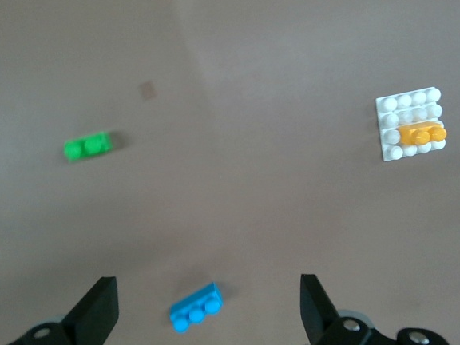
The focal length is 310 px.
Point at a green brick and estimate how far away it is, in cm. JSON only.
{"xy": [85, 146], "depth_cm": 49.1}
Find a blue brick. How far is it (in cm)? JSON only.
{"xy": [196, 308], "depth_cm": 55.6}
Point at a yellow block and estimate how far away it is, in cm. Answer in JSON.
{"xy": [422, 135], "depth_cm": 55.9}
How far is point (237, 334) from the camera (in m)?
0.62
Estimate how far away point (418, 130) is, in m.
0.57
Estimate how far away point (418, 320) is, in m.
0.68
